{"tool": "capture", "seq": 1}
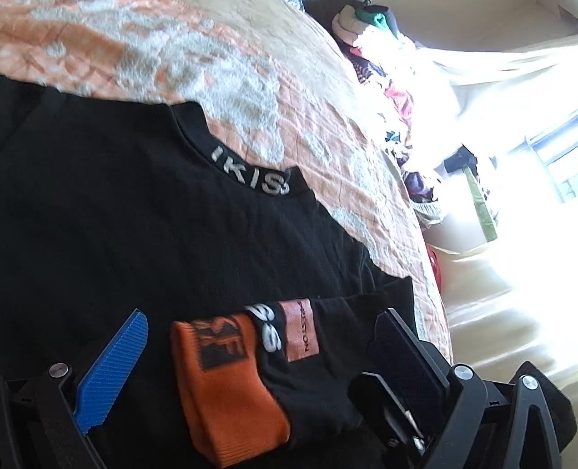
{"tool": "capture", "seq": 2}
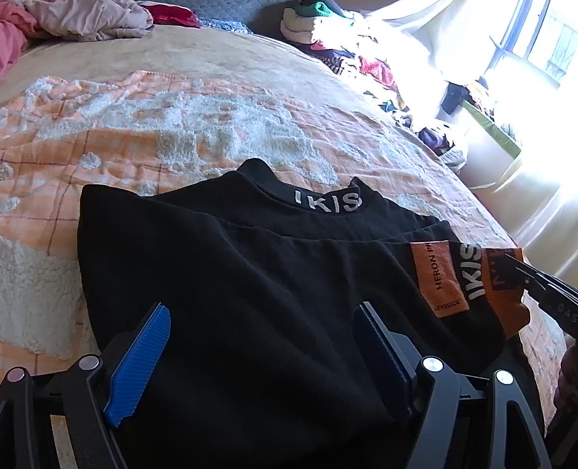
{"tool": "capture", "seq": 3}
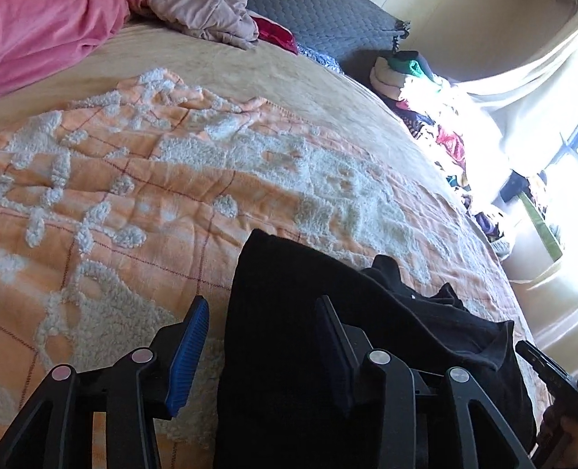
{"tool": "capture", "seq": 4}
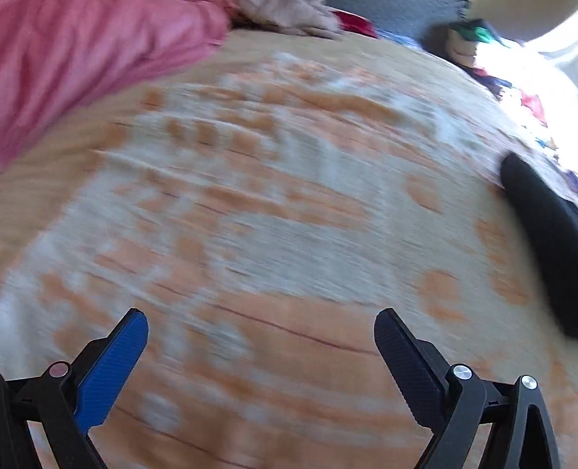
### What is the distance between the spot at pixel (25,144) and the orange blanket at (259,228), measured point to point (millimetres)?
340 millimetres.

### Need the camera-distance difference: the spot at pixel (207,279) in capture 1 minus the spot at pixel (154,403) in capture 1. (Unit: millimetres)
60 millimetres.

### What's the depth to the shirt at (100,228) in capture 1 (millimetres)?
132 millimetres.

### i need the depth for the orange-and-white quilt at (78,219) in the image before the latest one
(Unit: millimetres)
136 millimetres.

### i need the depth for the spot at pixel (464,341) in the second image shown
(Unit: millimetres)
191 millimetres.

